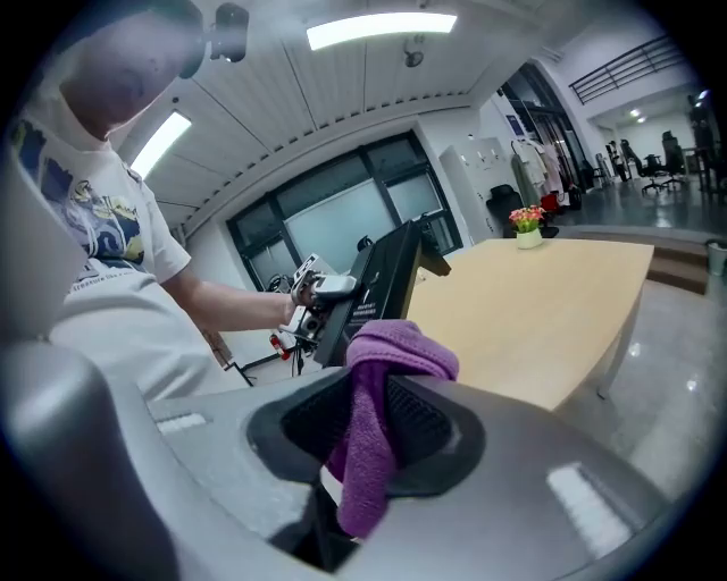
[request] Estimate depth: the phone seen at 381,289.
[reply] 0.17 m.
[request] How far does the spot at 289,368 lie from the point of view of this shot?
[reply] 2.11 m.
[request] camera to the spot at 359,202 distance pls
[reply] 2.47 m.
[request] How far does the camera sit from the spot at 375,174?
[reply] 2.37 m.
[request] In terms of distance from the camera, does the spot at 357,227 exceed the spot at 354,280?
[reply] Yes.
